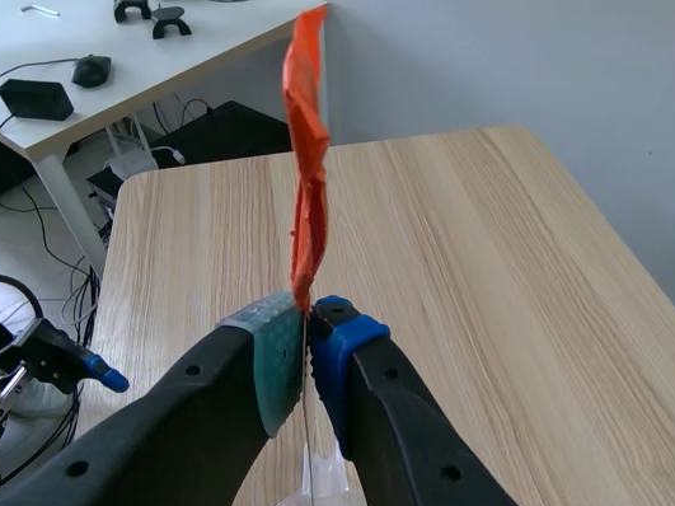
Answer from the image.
Does the mouse measure wider than 100 millimeters across? Return a boolean.
false
Looking at this photo, what's the depth of the mouse? A rough figure will do.
Somewhere near 892 millimeters.
